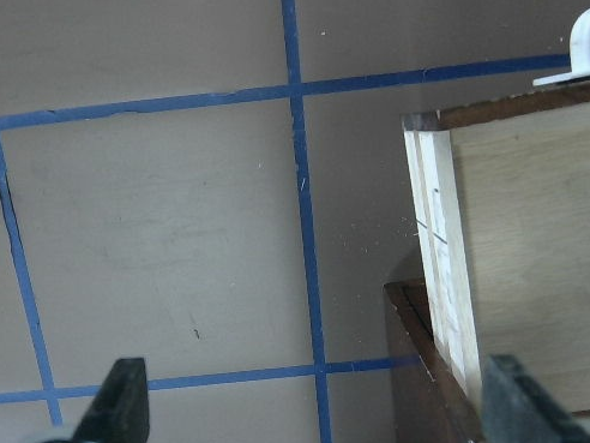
pixel [494, 4] camera distance (centimeters): 41.5
camera range to pixel [88, 286] (centimeters): 45.5
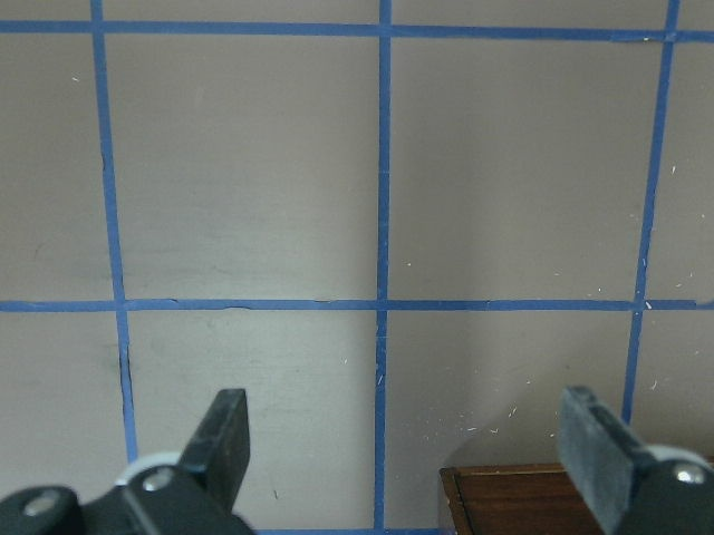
pixel [385, 473] camera distance (centimeters): 50.4
camera range to pixel [547, 84] (centimeters): 44.5
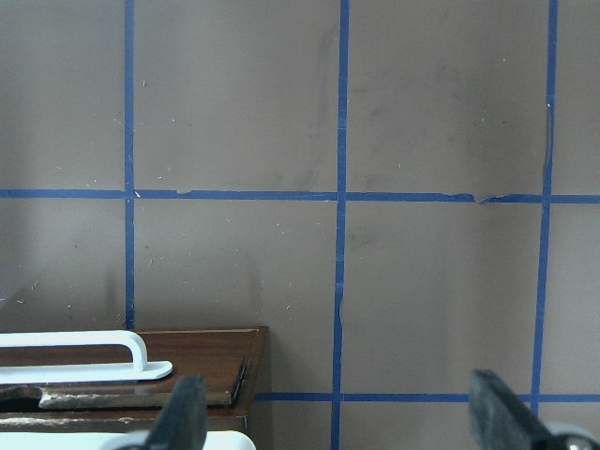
pixel [514, 244] camera distance (centimeters): 50.4
camera range to pixel [402, 94] (centimeters): 49.1
